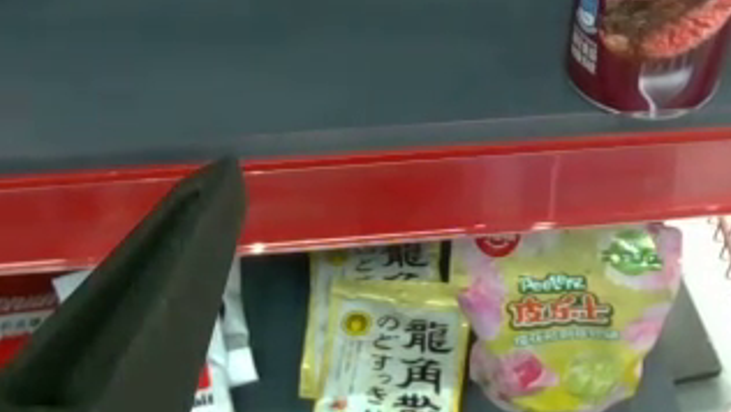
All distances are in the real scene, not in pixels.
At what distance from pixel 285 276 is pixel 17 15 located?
0.426m

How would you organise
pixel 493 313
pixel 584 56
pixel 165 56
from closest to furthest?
pixel 584 56 < pixel 165 56 < pixel 493 313

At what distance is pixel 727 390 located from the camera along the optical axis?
116.6 centimetres

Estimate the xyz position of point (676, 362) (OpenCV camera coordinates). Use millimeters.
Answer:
(516, 261, 1192)

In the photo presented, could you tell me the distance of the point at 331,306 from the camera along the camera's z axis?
711 mm

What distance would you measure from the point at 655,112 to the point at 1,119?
26.3cm

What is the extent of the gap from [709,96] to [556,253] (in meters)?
0.271

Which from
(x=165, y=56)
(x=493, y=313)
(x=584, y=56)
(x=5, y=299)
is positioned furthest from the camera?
(x=5, y=299)

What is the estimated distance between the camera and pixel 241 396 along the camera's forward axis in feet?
2.263

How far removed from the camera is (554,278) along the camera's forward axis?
1.820 feet

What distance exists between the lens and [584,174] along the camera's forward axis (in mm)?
299

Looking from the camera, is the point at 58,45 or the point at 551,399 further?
the point at 551,399

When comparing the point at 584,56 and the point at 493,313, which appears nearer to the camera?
the point at 584,56

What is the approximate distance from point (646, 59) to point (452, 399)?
0.438 meters

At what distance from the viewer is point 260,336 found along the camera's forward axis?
72.6 centimetres

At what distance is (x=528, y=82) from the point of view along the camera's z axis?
0.310 metres

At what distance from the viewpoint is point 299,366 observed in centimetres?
70.2

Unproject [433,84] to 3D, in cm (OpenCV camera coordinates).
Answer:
(2.9, -5.0, 31.4)

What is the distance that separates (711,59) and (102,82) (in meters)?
0.249

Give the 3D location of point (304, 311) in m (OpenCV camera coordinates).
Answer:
(-0.056, 0.102, 0.737)

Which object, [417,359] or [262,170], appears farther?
[417,359]

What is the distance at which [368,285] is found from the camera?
724 mm

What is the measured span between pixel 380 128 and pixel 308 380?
431 millimetres
